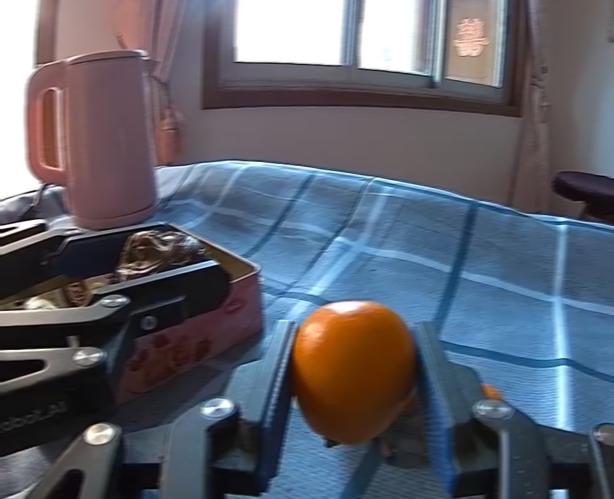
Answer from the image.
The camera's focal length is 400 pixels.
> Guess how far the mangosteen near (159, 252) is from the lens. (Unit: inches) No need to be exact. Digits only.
6
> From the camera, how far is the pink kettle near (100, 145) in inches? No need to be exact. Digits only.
18
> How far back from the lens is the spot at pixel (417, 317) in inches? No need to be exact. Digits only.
12
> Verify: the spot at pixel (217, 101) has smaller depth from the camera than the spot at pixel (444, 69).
Yes.
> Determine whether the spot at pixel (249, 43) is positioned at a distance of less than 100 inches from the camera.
Yes.
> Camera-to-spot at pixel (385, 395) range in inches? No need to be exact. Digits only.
4
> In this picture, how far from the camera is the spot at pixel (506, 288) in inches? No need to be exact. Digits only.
13
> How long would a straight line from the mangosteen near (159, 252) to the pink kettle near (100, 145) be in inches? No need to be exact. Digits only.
16
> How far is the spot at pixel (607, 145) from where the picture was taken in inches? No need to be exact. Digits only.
72
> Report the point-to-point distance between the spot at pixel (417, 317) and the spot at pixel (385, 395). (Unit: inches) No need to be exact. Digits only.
9
